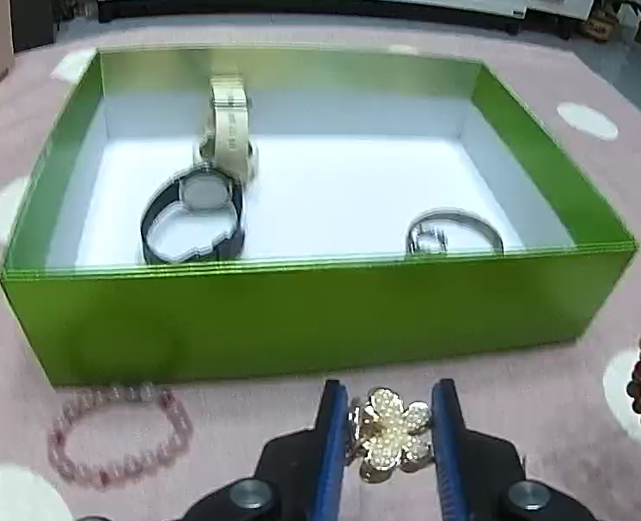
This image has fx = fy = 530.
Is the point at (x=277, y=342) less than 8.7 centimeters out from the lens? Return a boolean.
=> False
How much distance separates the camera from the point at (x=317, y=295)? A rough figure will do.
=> 20 centimeters.
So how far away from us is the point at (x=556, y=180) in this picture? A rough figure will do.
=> 28 centimeters.
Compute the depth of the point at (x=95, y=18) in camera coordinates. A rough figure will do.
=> 165 centimeters.
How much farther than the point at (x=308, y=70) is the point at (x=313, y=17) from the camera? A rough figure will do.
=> 144 centimeters.
